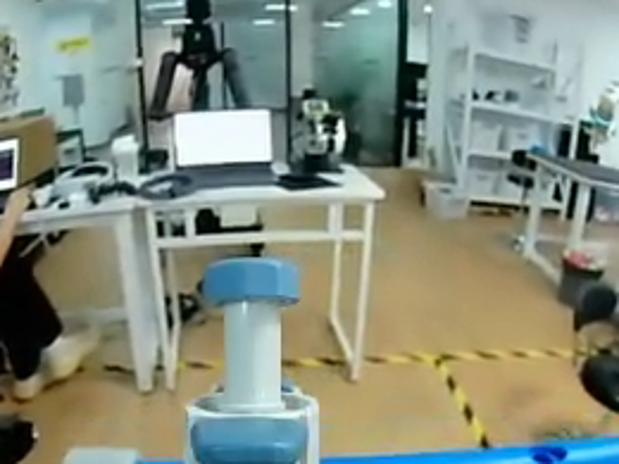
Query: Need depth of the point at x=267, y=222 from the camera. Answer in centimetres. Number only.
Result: 360
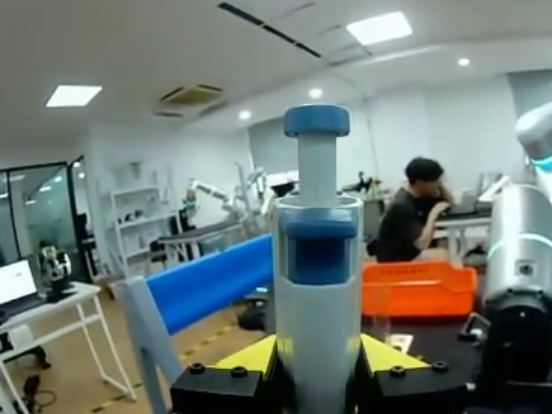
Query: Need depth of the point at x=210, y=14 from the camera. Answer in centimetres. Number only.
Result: 231
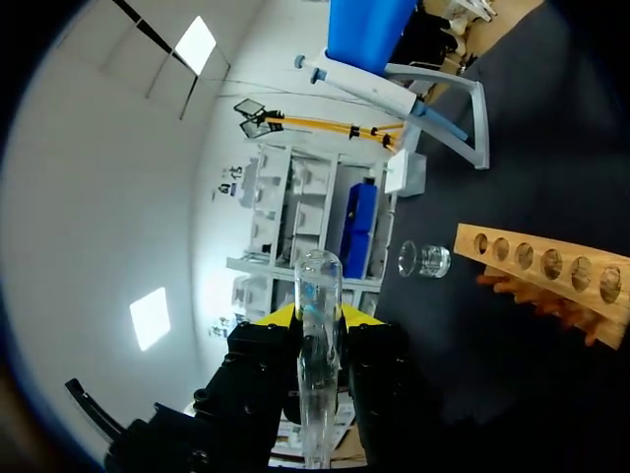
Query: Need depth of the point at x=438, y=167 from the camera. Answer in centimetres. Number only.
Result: 39
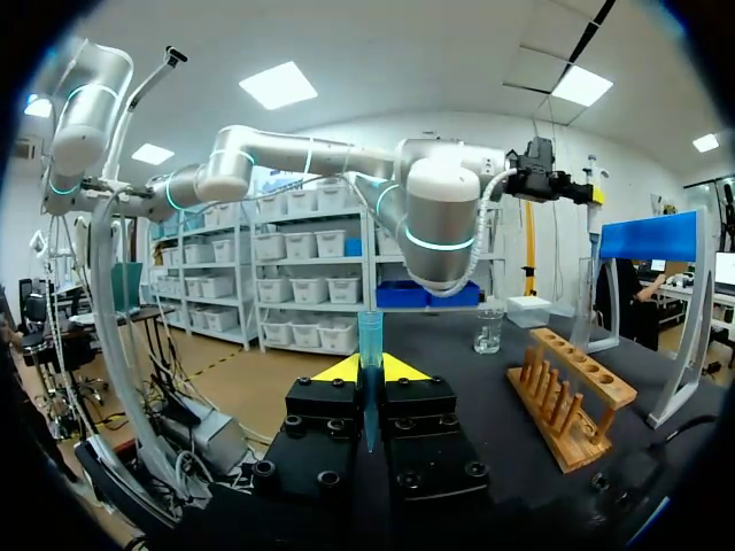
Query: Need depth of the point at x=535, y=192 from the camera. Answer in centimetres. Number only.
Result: 31
